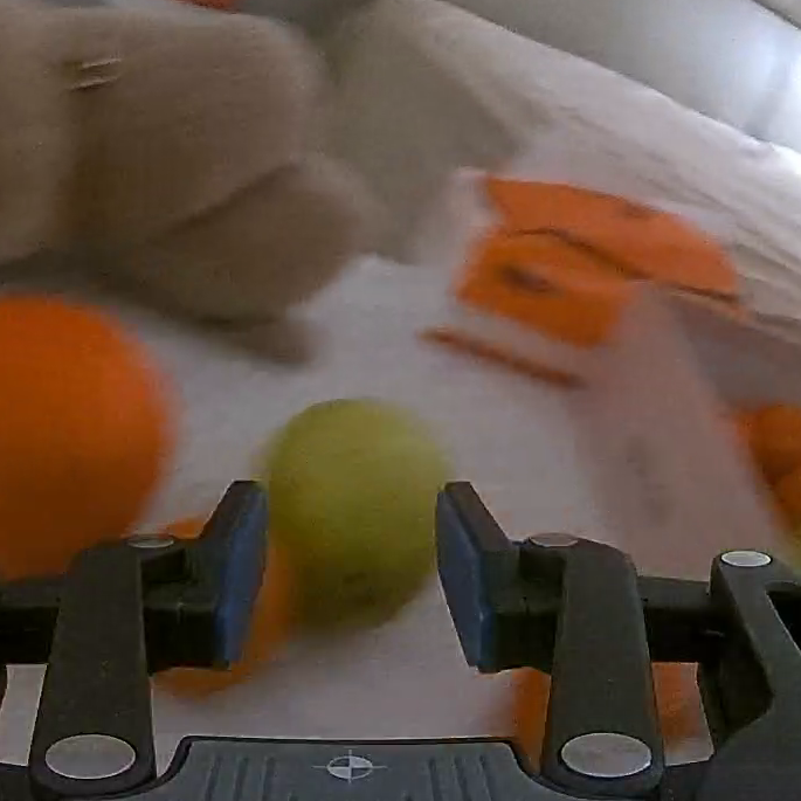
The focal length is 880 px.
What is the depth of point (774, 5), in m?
1.646
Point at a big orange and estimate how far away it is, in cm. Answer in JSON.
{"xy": [18, 421], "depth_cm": 18.3}
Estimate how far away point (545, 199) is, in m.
0.408
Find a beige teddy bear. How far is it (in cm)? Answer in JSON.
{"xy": [64, 152], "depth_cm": 27.4}
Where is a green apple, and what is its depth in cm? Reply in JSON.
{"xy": [357, 515], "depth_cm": 21.8}
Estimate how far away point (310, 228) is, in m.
0.323
